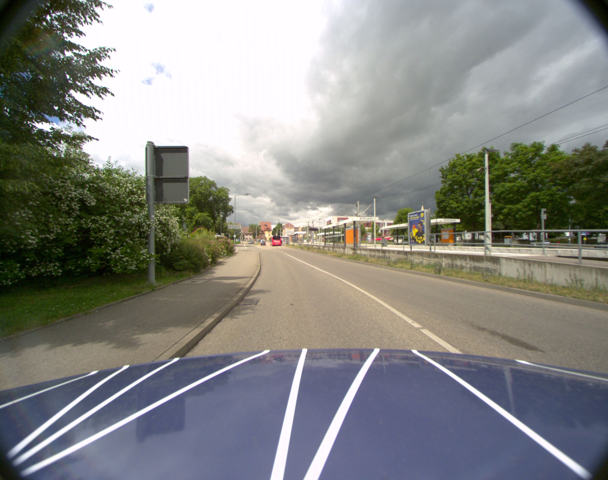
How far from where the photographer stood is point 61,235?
18.6 ft

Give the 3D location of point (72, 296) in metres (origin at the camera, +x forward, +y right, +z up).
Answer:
(6.04, -6.59, -1.53)

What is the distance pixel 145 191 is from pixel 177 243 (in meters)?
2.91

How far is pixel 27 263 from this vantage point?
17.5ft

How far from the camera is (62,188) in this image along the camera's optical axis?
5559mm

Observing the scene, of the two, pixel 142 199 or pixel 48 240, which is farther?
pixel 142 199

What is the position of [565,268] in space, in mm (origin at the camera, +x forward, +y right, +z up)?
(5765, 7039, -707)

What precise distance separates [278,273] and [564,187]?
28.7 meters

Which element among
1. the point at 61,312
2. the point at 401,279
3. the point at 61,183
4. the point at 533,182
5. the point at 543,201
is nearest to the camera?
the point at 61,312

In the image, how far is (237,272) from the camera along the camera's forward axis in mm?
10957

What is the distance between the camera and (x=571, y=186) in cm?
2027

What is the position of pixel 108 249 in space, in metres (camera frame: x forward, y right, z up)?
(6.62, -6.09, -0.22)

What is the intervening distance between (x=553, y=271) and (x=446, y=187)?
28253 millimetres

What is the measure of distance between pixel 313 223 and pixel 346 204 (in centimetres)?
3024

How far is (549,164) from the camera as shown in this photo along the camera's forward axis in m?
18.3

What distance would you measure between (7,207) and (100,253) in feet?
7.44

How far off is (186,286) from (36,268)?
3.76 metres

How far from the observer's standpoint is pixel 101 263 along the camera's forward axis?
6943mm

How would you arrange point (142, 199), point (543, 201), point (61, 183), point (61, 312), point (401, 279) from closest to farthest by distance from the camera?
point (61, 312) < point (61, 183) < point (142, 199) < point (401, 279) < point (543, 201)

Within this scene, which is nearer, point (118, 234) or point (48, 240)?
point (48, 240)

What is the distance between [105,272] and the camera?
721cm

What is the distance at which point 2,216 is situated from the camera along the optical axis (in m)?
4.67

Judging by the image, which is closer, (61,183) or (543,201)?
(61,183)
